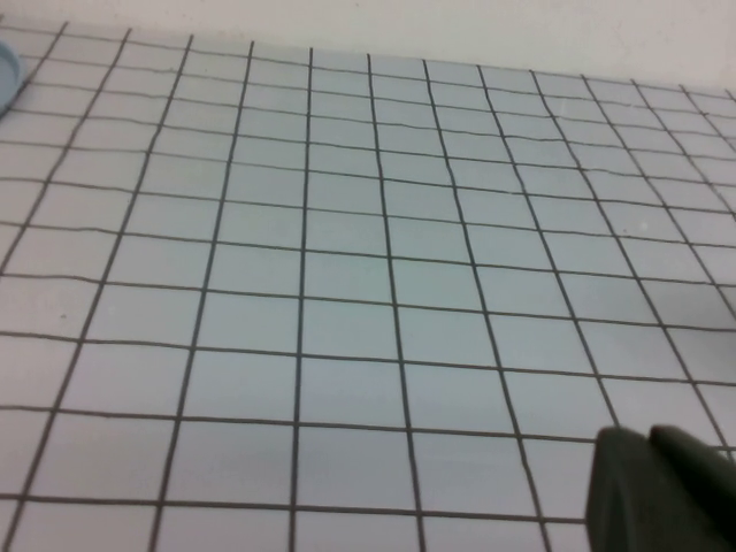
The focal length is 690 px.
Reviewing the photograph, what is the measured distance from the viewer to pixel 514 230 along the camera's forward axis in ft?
1.27

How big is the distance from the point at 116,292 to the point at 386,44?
1.030ft

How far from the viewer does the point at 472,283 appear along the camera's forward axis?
347mm

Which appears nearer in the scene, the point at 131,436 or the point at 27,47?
the point at 131,436

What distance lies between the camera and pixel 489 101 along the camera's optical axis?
0.50m

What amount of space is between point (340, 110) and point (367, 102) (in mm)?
24

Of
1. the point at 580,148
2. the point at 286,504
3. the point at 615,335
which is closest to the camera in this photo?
the point at 286,504

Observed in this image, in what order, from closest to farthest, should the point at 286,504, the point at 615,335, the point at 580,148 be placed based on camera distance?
the point at 286,504
the point at 615,335
the point at 580,148

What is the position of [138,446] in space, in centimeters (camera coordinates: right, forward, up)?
(-7.9, 25.0, -5.8)

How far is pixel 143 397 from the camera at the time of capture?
26.6cm

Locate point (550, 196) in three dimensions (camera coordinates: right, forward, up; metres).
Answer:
(0.115, 0.420, 0.053)

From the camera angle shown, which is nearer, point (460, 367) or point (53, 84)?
point (460, 367)

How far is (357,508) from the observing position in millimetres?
245

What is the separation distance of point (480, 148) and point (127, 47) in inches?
9.64

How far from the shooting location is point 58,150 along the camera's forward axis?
0.37 metres

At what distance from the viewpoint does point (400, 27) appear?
0.52 m

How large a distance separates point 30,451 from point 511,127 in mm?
360

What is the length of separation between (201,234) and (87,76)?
6.56 inches

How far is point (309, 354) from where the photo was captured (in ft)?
0.97

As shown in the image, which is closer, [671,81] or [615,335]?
[615,335]

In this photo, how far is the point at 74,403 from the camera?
259 mm

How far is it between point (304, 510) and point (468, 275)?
156 mm

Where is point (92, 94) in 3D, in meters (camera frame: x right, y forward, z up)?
(-0.159, 0.420, 0.114)
